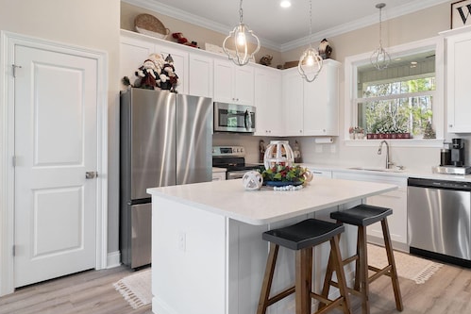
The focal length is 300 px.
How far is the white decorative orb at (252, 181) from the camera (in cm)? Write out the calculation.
Opposite edges: (242, 180), (263, 180)
Physical span ≈ 14.4 cm
Span in the image = 263 − 242 = 21 px
Depth = focal length × physical span / span in the image = 300 × 14.4 / 21 = 205.7 cm
